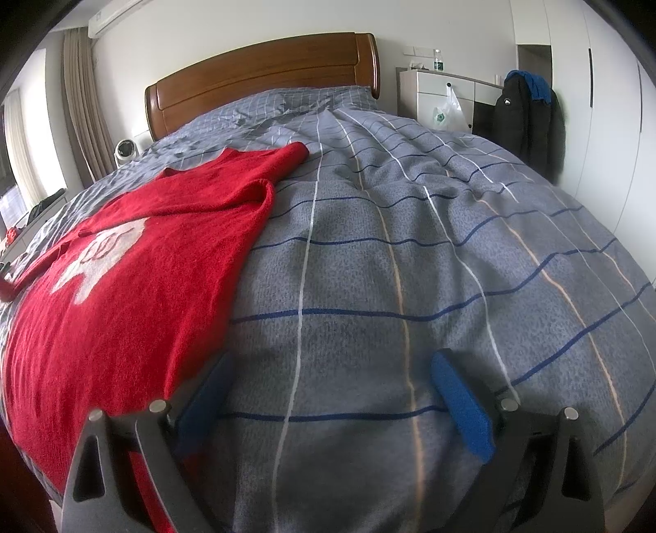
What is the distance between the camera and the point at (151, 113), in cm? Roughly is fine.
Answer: 126
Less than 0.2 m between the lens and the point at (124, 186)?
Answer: No.
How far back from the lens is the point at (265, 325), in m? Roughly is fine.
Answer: 0.10
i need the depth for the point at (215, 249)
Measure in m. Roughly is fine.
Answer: 0.14
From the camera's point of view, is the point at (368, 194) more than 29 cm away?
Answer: No.
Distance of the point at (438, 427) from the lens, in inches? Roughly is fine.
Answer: 3
